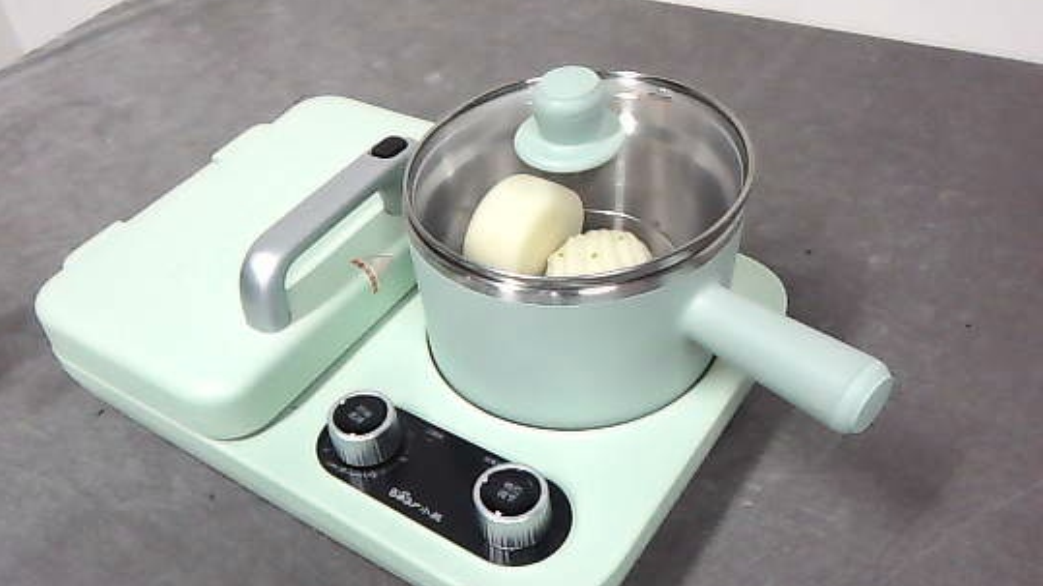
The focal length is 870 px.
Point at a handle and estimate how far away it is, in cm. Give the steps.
Pixel: (782, 358)
Edges: (686, 306), (881, 408)
Size in the image = √((881 - 686)² + (408 - 306)²) = 220 px
Actual size ≈ 8.5 cm
Depth = focal length · actual size / size in the image = 870 · 8.5 / 220 = 33.6 cm
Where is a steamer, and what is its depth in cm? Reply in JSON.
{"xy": [579, 323], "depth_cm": 36.4}
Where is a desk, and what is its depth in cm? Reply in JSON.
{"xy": [889, 536], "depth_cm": 42.0}
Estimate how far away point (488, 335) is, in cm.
38.6
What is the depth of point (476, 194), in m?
0.435
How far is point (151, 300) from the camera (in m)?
0.465
